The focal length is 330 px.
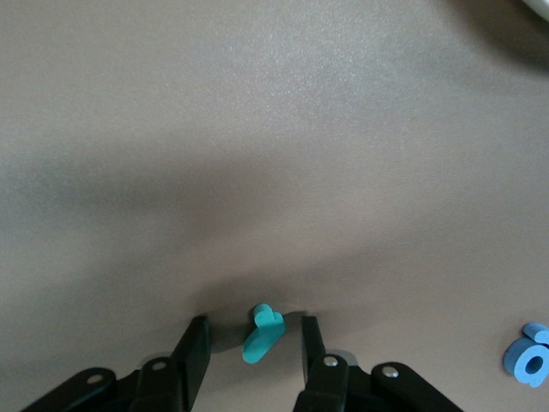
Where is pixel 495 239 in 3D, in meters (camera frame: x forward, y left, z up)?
(0.169, -0.112, -0.015)

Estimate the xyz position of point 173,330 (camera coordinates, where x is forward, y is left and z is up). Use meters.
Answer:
(0.155, 0.048, -0.056)

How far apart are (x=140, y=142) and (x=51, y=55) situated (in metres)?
0.04

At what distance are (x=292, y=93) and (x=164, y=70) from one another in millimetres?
52

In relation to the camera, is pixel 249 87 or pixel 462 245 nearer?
pixel 249 87

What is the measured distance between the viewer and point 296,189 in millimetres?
148

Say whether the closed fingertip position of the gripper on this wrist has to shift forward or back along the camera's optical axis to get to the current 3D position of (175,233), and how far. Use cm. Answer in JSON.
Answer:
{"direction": "back", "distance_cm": 2.0}

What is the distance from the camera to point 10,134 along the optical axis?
4.99 inches

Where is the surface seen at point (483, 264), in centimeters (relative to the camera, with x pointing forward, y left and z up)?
(17.1, -10.7, -2.9)

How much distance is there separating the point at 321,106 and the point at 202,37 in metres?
0.06

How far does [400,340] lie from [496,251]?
68mm

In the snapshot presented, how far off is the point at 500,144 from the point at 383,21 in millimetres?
81

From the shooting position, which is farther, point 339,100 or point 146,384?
point 339,100

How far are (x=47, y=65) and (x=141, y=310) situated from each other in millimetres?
106

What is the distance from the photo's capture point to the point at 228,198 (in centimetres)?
14.5

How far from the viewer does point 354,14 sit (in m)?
0.14

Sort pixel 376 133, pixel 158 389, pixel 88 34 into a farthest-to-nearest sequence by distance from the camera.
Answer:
1. pixel 376 133
2. pixel 88 34
3. pixel 158 389

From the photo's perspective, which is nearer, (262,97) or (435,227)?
(262,97)

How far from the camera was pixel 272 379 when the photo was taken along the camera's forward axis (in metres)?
0.17

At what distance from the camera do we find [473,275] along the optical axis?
172 mm

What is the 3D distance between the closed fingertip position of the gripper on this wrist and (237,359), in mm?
15

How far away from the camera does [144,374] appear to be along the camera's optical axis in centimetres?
11.0

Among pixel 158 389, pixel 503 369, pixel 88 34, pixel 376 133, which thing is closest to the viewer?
pixel 158 389

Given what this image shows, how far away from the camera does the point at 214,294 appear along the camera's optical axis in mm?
154

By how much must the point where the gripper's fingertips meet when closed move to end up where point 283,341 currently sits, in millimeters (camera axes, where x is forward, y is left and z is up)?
(0, -13, -3)

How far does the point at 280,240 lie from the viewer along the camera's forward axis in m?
0.15

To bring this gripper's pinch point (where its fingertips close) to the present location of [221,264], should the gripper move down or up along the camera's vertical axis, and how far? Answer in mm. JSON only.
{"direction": "up", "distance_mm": 37}
